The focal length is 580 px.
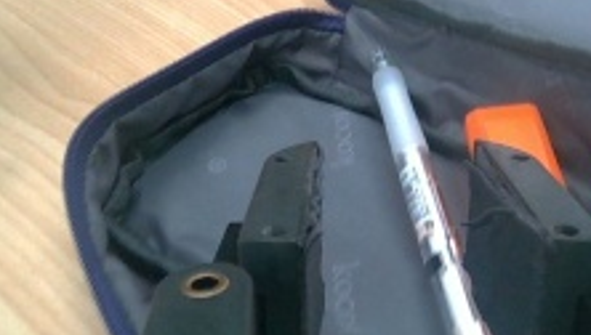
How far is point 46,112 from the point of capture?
263 mm

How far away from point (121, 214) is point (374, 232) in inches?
3.13

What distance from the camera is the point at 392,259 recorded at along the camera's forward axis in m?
0.178

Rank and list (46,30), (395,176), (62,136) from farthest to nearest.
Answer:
(46,30), (62,136), (395,176)

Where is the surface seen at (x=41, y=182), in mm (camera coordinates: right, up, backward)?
(-99, -6, -236)

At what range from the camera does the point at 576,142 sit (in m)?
0.183

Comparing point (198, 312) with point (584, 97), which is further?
point (584, 97)

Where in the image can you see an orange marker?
(509,131)

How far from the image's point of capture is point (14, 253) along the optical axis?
215mm

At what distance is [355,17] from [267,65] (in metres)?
0.040

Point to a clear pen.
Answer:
(424, 198)

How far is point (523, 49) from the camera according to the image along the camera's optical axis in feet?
0.612

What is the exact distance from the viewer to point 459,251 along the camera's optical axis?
0.538 feet

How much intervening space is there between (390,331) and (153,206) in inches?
3.43

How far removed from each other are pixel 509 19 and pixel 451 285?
0.097 meters

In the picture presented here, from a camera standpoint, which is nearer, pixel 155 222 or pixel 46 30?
pixel 155 222

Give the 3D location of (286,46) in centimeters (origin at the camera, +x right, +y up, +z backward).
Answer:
(-0.3, 4.8, -23.1)

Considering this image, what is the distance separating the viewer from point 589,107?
177 mm

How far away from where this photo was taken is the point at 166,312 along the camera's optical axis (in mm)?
66
